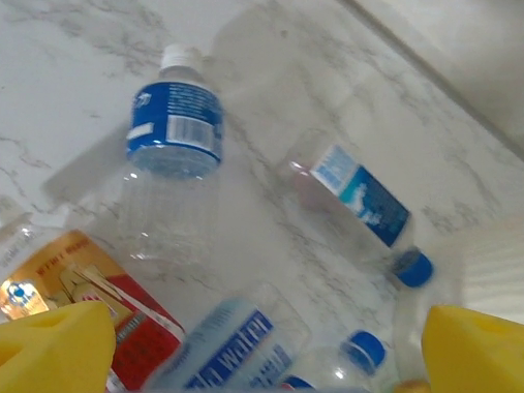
<question>To lose sight of the small bottle at (x=167, y=205) as quickly as possible by panning, which way should the camera go, left or right?</question>
<answer>Right</answer>
<question>When the small white cap at (x=179, y=55) is dragged toward the photo's centre, which side of it leads, right or left?</question>
<answer>Right</answer>
<question>Would pulling the small white cap at (x=179, y=55) to the left bring it closer to the centre of the photo?</question>
<answer>No</answer>
<question>Which is safer from a crop that removes the bottom part of the photo, the small bottle at (x=167, y=205) or the small white cap at (x=179, y=55)?</question>
<answer>The small white cap</answer>
